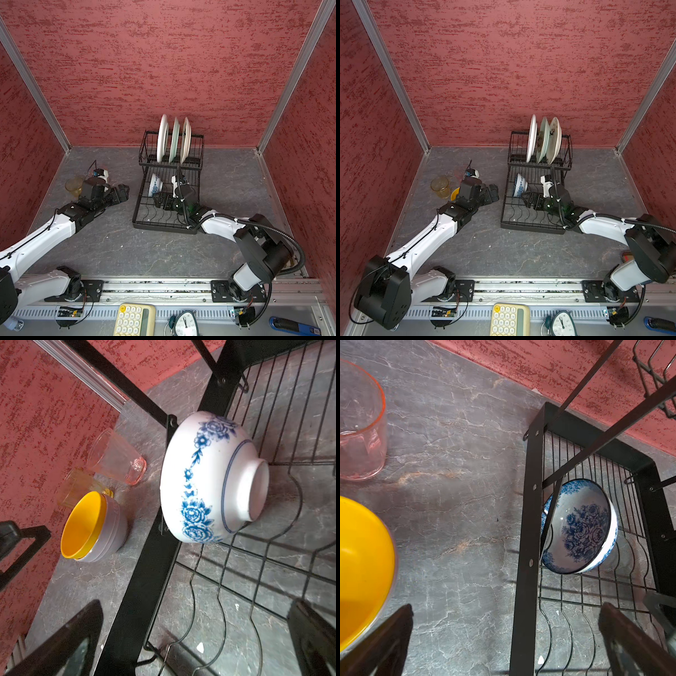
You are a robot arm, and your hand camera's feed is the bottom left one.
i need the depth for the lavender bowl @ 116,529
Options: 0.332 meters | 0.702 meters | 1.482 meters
0.332 meters
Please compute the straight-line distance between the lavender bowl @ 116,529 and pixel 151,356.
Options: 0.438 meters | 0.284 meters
0.438 meters
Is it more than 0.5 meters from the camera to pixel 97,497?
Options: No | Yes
No
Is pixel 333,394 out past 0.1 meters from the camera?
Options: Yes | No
Yes
